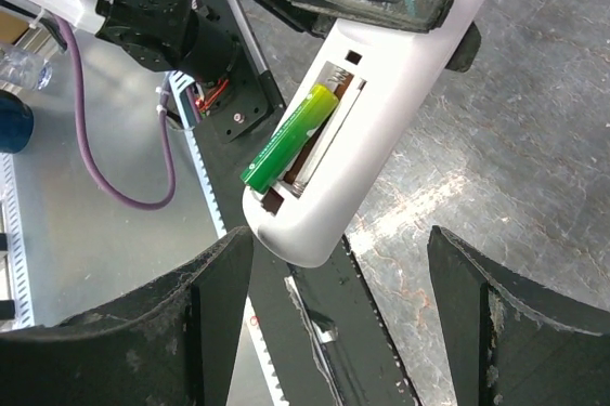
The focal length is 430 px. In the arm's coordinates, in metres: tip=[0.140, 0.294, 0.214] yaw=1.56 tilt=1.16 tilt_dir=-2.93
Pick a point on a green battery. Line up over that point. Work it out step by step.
Green battery: pixel (273, 160)
Spot straight below the gripper: (338, 234)
Gap right in the image ~ -0.014 m
Gap up in the image ~ 0.025 m
Image right, in the arm's axes = (cos(yaw), sin(yaw)) = (cos(1.56), sin(1.56)) = (0.011, 1.000)
Image up, in the arm's axes = (-sin(yaw), cos(yaw)) = (-1.000, 0.011)
Move = gap right * image right + gap up * image up = -0.014 * (0.011, 1.000) + 0.025 * (-1.000, 0.011) = (-0.025, -0.014) m
Goal = tip + move = (0.140, 0.294) + (-0.025, -0.014) = (0.115, 0.280) m
Distance to move = sqrt((-0.025)**2 + (-0.014)**2) = 0.029 m
Lined up already (within 0.02 m)? 0.029 >= 0.02, so no
